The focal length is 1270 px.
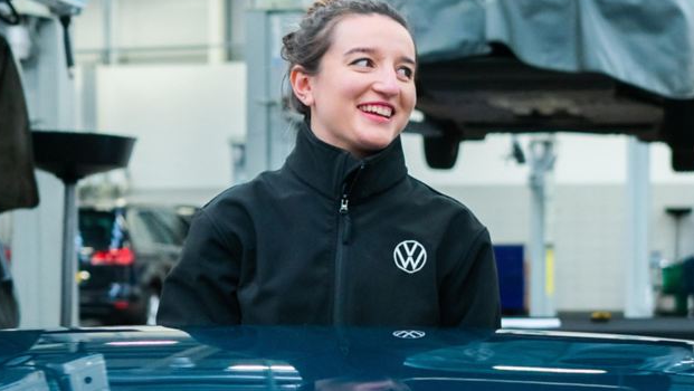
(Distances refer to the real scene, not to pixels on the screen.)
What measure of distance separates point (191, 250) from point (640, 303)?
10.1 m

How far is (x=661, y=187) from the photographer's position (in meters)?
19.2

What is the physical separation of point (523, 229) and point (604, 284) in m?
1.46

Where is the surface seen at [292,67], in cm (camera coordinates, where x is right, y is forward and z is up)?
(-9, 213, 22)

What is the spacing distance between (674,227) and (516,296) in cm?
266

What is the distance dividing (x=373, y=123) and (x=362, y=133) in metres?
0.02

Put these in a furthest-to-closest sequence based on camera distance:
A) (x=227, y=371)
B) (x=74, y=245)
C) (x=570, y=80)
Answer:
(x=570, y=80) → (x=74, y=245) → (x=227, y=371)

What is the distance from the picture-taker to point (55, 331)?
1521mm

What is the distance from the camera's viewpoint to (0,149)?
4319 millimetres

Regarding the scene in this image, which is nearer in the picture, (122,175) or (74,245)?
(74,245)

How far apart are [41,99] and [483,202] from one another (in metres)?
14.4

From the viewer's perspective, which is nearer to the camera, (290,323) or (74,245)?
(290,323)

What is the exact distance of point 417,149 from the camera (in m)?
20.1

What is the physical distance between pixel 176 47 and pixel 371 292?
19.9 meters

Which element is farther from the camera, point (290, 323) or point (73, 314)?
point (73, 314)

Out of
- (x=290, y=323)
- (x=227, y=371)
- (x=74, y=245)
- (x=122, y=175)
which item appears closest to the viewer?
(x=227, y=371)

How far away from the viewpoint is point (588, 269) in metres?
19.5

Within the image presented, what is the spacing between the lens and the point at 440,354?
4.27 ft

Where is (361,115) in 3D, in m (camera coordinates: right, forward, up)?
(0.02, 1.97, 0.12)

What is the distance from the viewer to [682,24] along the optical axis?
5.25 metres

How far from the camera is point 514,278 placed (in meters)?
18.4

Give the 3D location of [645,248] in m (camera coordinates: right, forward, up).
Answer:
(2.72, 11.67, -0.48)

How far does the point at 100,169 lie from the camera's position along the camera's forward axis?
15.1ft
